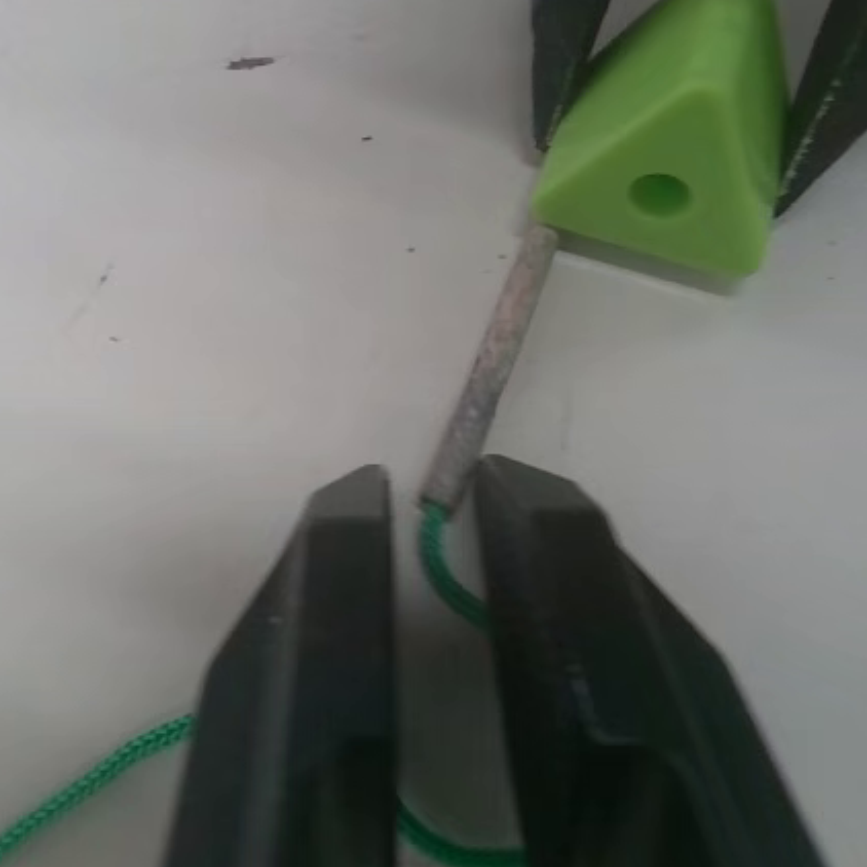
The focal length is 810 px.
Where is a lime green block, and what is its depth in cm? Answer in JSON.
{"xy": [662, 161], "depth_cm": 9.6}
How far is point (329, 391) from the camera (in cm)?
10.9
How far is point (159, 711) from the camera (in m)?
0.094
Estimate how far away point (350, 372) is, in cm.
11.0
